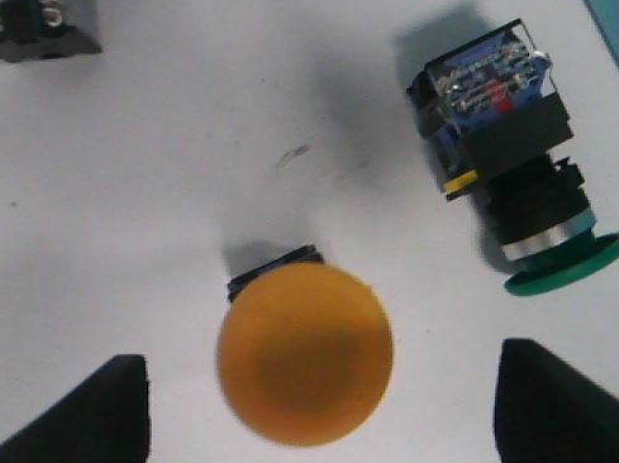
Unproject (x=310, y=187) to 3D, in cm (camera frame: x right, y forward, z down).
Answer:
(0.0, 20.9, -1.5)

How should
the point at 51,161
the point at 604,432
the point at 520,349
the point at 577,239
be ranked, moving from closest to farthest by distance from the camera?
the point at 604,432 < the point at 520,349 < the point at 577,239 < the point at 51,161

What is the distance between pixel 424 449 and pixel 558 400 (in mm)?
128

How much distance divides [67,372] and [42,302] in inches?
0.94

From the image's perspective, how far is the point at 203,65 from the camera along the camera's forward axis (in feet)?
0.68

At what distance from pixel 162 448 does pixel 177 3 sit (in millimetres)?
146

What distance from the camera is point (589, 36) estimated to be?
0.695 ft

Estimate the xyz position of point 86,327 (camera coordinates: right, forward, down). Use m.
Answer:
(-0.072, 0.205, 0.031)

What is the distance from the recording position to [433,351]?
0.21 meters

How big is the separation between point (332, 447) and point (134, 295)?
82 millimetres

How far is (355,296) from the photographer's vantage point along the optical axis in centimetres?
13.5

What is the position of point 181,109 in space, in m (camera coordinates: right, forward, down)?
(-0.042, 0.208, -0.040)

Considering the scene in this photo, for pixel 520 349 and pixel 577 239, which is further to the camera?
pixel 577 239

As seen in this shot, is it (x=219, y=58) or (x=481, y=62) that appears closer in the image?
(x=481, y=62)

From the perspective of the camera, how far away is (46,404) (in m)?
0.20

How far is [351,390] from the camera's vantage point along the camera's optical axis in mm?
132

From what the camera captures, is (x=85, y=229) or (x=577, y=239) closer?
(x=577, y=239)

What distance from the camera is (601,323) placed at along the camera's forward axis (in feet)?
0.69

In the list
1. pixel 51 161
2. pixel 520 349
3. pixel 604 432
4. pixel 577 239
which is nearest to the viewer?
pixel 604 432

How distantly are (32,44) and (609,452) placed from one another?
0.18 m

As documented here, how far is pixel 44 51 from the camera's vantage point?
19.4 cm

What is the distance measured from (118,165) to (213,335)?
0.210ft

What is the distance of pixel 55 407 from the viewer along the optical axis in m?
0.09
